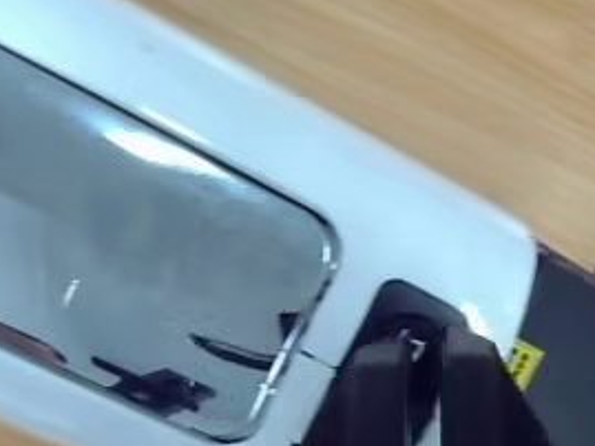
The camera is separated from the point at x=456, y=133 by 13.8 in.
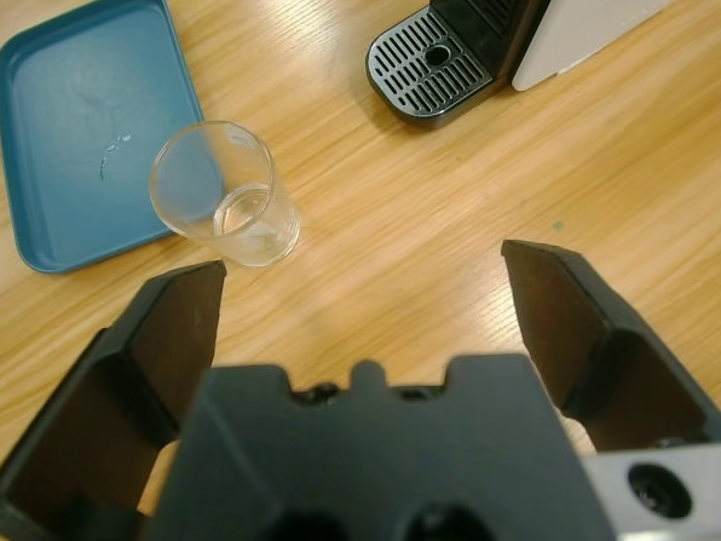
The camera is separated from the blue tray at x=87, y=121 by 12.3 in.
